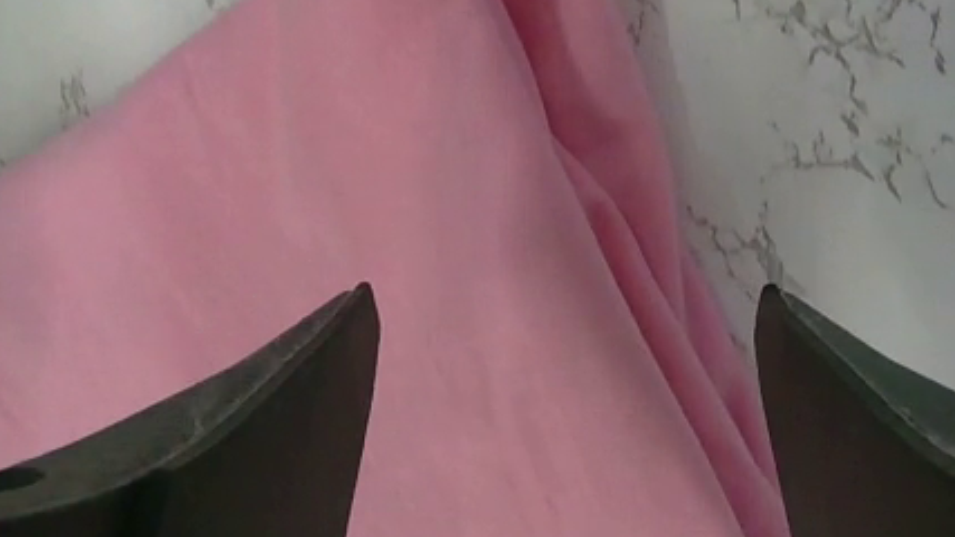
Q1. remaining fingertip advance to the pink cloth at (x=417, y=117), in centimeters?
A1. 5.5 centimeters

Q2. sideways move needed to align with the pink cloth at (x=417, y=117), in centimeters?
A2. Left 3.2 centimeters

